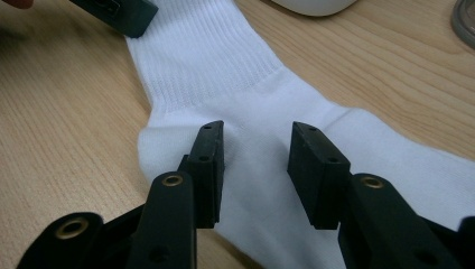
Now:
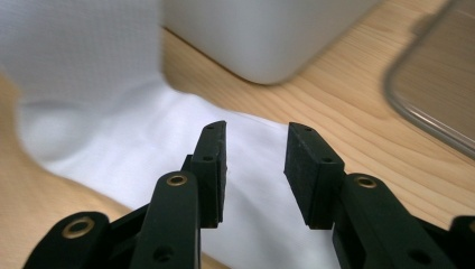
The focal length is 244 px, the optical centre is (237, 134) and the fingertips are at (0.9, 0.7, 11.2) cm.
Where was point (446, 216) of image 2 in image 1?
out of view
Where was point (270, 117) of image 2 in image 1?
[322, 49]
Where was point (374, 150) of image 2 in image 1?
[446, 84]
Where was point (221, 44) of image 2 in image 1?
out of view
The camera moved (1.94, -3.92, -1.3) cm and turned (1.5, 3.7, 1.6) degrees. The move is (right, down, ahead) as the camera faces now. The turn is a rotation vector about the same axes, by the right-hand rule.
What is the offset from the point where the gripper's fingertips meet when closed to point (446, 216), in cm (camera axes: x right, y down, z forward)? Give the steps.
Match in image 1: out of view, so can't triangulate
Estimated depth ≈ 14.0 cm
Right of the camera = (x - centre x) · depth / focal length = (446 - 237) · 14.0 / 244 = 12.0 cm
Down from the camera = (y - centre y) · depth / focal length = (216 - 134) · 14.0 / 244 = 4.7 cm
Offset = (right, down, depth) - fingertips = (12.0, 4.7, 14.0) - (0.9, 0.7, 11.2) = (11.1, 4.0, 2.8) cm
Would the fingertips close on that exact spot? no
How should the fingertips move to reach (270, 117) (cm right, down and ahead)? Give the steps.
Match in image 1: (322, 49)
Lens distortion: small
Corrected for the turn = (322, 49) rotated by (-1.5, -3.7, -1.6) degrees = (302, 56)
Shift in y = 56 - 117 = -61 px
Pixels from centre = 56 - 134 = -78 px
Depth = (focal length · move down - pixels from centre · move ahead) / shift = (244 · (-3.92) - (-78) · (-1.3)) / (-61) = (-956.48 - 101.4) / (-61) = -1057.88 / (-61) = 17.3 cm
Right of the camera = (x - centre x) · depth / focal length = (270 - 237) · 17.3 / 244 = 2.3 cm
Down from the camera = (y - centre y) · depth / focal length = (117 - 134) · 17.3 / 244 = -1.2 cm
Offset = (right, down, depth) - fingertips = (2.3, -1.2, 17.3) - (0.9, 0.7, 11.2) = (1.4, -1.9, 6.1) cm
Would the fingertips close on that exact spot? no
